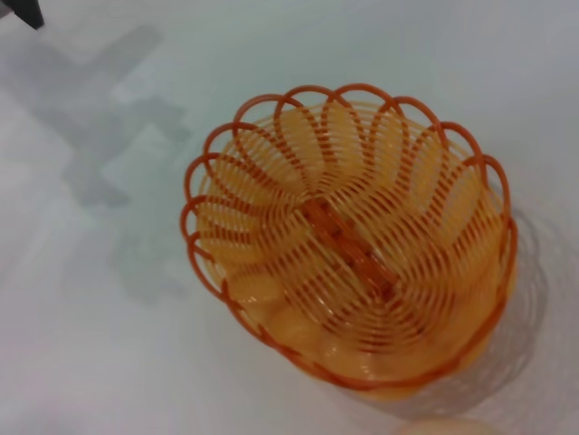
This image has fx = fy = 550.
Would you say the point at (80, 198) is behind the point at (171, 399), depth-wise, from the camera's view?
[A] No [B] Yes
[B] Yes
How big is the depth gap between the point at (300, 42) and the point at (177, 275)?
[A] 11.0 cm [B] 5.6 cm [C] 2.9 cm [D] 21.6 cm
[A] 11.0 cm
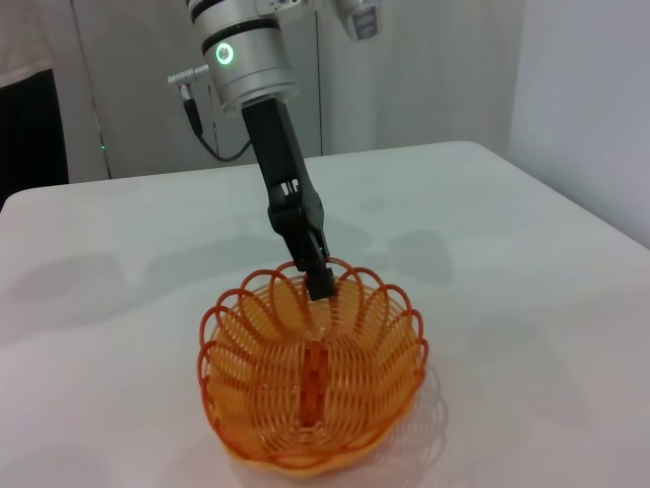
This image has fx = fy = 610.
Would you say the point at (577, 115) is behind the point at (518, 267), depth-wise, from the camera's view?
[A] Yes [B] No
[A] Yes
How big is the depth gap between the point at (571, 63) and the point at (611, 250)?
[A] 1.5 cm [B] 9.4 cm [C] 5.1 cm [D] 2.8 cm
[B] 9.4 cm
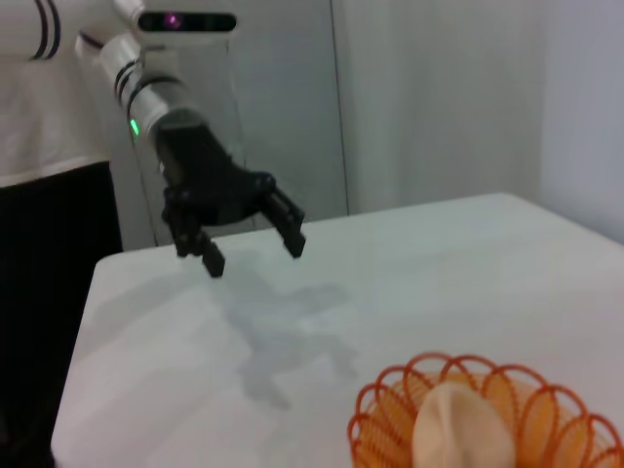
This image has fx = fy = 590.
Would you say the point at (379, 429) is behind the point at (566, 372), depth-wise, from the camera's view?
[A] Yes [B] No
[B] No
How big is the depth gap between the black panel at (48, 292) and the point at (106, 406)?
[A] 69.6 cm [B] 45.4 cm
[A] 69.6 cm
